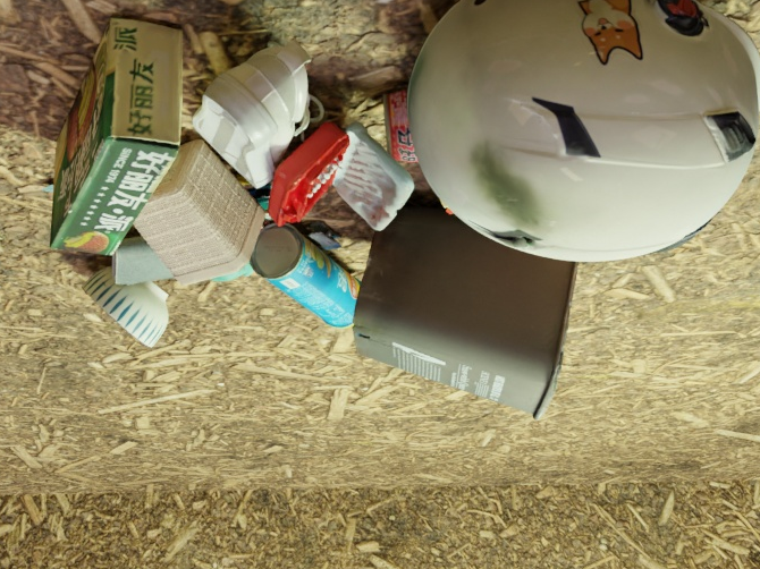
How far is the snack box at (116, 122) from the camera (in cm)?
90.3
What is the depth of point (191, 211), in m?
0.98
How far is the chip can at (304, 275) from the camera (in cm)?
126.5
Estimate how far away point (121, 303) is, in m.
1.27
